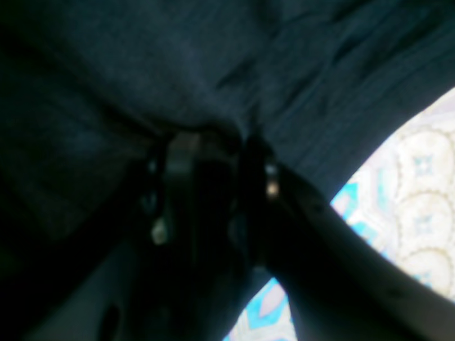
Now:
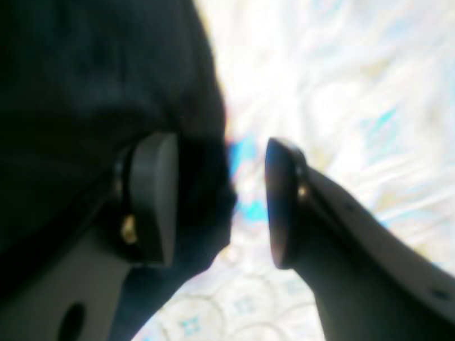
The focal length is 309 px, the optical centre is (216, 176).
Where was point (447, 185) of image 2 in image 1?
out of view
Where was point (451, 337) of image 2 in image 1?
on the gripper
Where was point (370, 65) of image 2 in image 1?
out of view
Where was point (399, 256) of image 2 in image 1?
on the gripper
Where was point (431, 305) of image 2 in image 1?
on the gripper
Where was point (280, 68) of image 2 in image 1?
out of view
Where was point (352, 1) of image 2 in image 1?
out of view
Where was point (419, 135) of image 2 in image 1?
out of view
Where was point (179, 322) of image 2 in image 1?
[419, 157]
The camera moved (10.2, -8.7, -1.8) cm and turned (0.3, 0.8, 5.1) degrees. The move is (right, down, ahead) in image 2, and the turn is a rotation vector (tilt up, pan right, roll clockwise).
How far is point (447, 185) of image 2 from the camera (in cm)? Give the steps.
Same point in image 1: out of view, so can't triangulate
Estimated depth ≈ 17.3 cm
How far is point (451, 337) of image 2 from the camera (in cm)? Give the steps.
Same point in image 1: it moves with the camera, so can't triangulate
Estimated depth ≈ 4.5 cm
